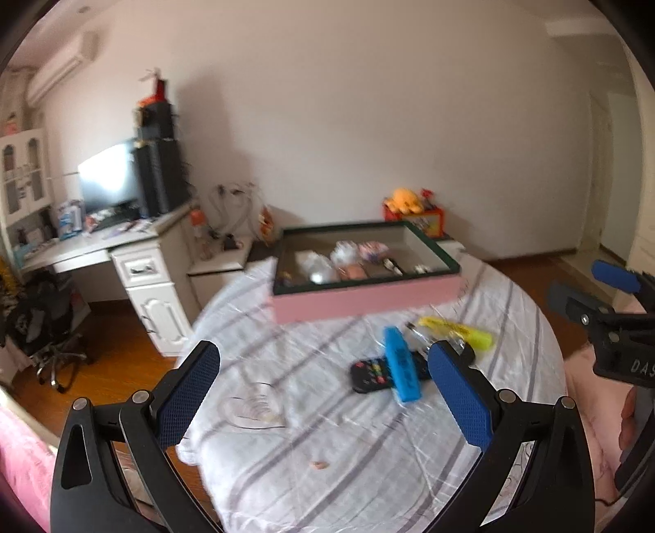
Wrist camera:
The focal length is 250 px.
I'd like the distance from the camera to the spot at (515, 359). Give it in inches.
9.0 inches
Assess if the spot at (510, 222) is at a larger distance from the camera than the remote @ (369, 375).
Yes
Need the closer of the spot at (303, 437) and the box @ (364, 301) to the camera.
The spot at (303, 437)
